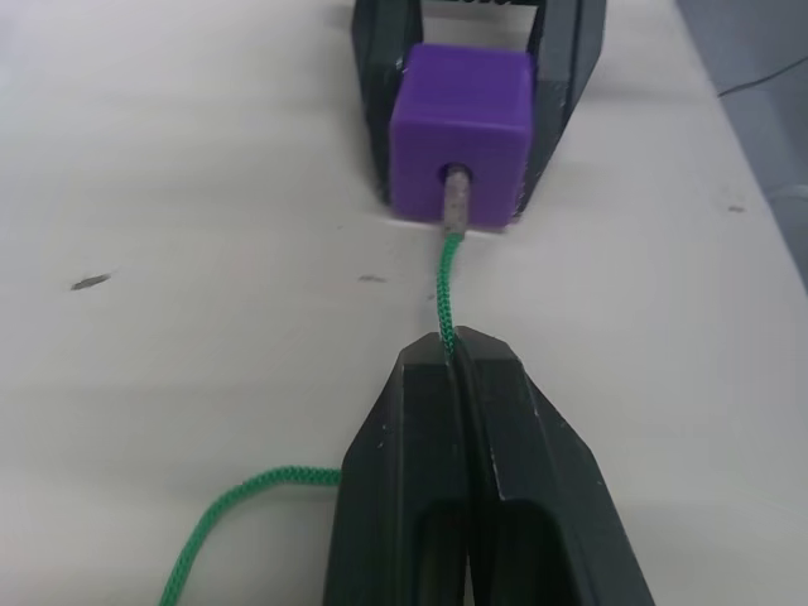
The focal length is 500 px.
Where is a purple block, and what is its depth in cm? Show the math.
Position in the image: (463, 107)
Edges: (390, 128), (531, 142)
Span in pixels = √((531 − 390)² + (142 − 128)²) = 142 px
Real span ≈ 3.1 cm
Distance from the camera = focal length × real span ÷ span in pixels = 500 × 3.1 ÷ 142 = 10.9 cm
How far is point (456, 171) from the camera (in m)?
0.114
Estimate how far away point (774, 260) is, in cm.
12.6
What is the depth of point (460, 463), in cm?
6.1
